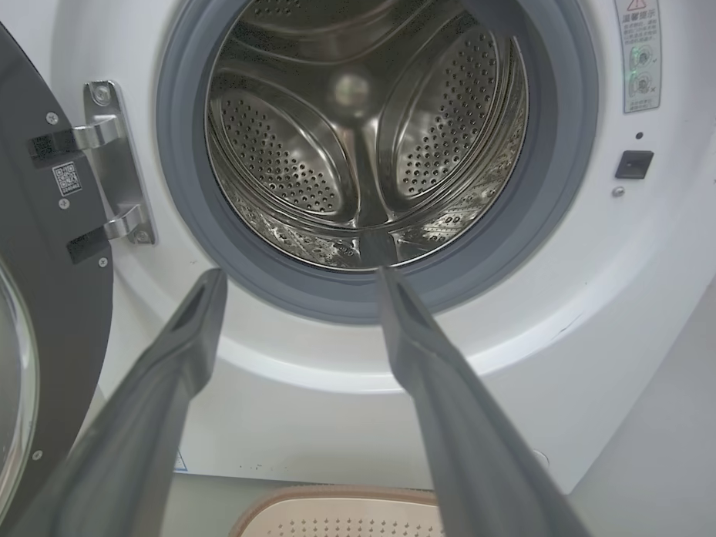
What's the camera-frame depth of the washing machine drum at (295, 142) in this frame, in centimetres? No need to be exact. Roughly 65 centimetres.
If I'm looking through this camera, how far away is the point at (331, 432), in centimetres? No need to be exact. Roughly 47 centimetres.
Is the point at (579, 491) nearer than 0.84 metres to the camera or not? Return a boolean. True
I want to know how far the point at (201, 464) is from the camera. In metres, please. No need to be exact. Roughly 0.51 metres.
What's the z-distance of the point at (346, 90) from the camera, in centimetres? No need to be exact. Roughly 61 centimetres.
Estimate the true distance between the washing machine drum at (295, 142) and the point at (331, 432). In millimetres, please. Roughly 465 millimetres.
